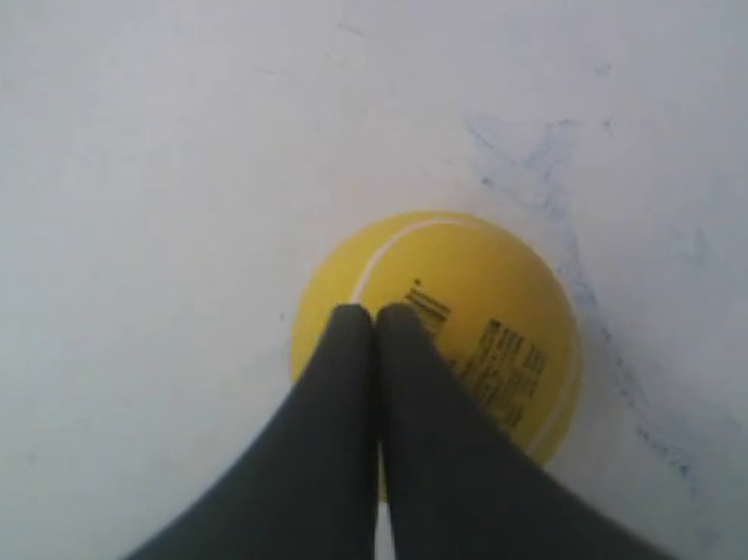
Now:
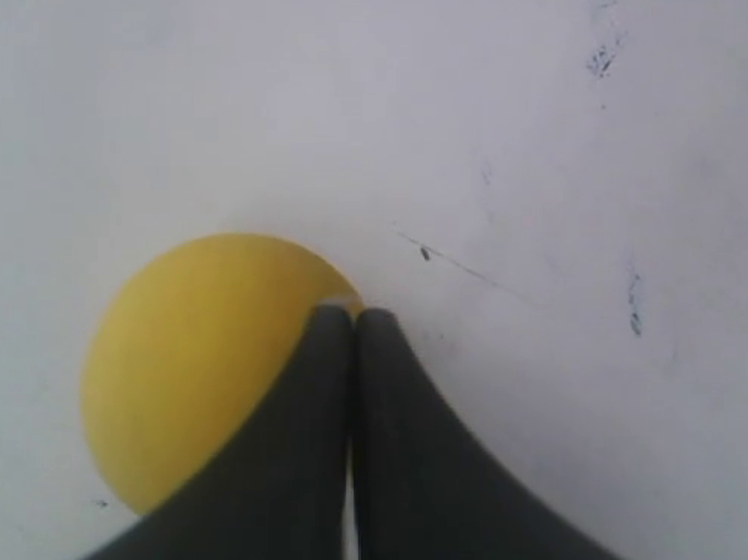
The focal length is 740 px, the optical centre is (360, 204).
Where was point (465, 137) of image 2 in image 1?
out of view
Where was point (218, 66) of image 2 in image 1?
out of view
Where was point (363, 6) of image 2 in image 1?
out of view
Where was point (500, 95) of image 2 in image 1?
out of view
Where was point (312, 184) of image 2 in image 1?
out of view
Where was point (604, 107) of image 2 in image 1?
out of view
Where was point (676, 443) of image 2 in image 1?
out of view
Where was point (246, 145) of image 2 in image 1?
out of view
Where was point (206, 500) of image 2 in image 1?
on the gripper
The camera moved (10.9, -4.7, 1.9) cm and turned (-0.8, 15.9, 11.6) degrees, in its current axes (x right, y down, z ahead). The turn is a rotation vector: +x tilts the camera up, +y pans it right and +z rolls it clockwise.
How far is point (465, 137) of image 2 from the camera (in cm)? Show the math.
In image 1: out of view, so can't triangulate
Depth ≈ 19.0 cm
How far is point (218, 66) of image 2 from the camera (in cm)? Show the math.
In image 1: out of view, so can't triangulate
Depth ≈ 18.2 cm
